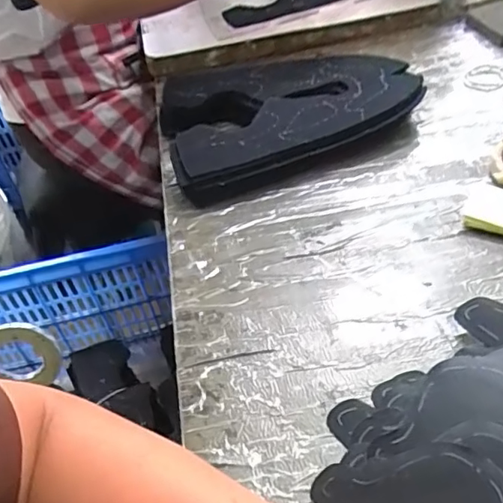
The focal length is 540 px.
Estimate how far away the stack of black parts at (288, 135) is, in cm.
67.0
